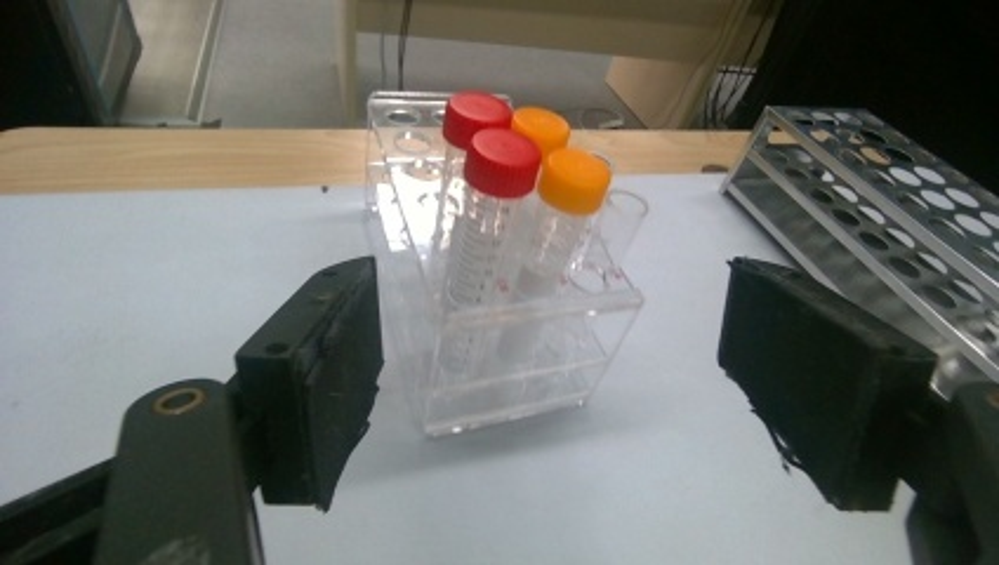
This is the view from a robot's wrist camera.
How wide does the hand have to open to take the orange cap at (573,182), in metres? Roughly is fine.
Around 0.02m.
